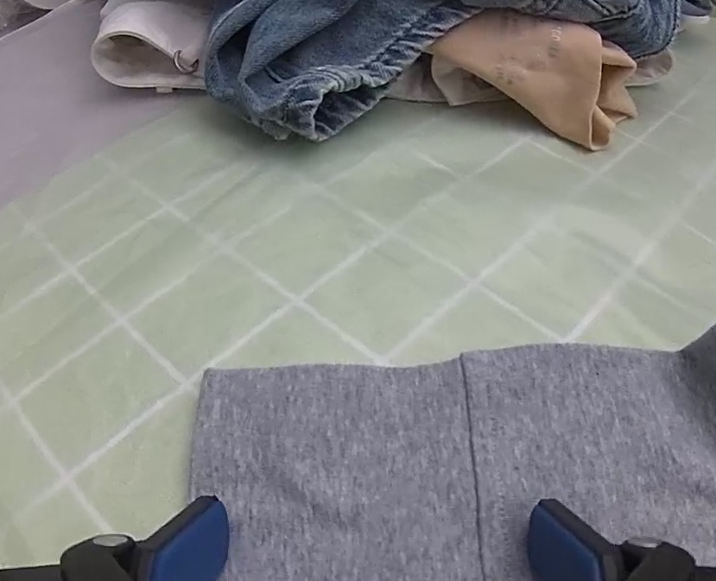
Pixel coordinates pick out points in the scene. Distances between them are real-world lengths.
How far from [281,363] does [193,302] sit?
0.136ft

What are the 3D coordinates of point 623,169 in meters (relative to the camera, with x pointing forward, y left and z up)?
(0.272, -0.119, 0.057)

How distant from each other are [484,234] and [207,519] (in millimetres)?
151

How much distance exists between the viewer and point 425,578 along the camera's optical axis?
0.473ft

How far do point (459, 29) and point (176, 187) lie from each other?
145 millimetres

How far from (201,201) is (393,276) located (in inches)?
3.38

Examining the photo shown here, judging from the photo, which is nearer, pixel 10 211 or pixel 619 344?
pixel 619 344

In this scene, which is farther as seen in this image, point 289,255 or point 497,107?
point 497,107

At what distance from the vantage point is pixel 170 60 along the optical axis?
314 mm

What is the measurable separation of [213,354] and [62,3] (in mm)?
387

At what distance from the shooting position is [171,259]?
0.749 feet

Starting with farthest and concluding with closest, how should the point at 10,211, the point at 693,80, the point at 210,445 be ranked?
the point at 693,80, the point at 10,211, the point at 210,445

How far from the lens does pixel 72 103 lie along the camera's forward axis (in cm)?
31.6

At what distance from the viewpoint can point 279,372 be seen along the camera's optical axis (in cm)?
19.0

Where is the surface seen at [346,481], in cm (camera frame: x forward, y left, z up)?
(16.5, 0.3, -5.0)

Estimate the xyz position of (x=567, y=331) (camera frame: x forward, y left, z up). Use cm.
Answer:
(20.5, -6.9, -1.3)

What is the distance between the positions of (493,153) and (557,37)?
0.07 m

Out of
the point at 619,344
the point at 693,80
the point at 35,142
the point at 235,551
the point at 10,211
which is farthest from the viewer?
the point at 693,80

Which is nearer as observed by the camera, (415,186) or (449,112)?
(415,186)

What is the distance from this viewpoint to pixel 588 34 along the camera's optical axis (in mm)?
271

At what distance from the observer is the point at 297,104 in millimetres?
252

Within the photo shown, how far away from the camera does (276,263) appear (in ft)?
0.74

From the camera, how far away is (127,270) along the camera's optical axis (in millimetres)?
224
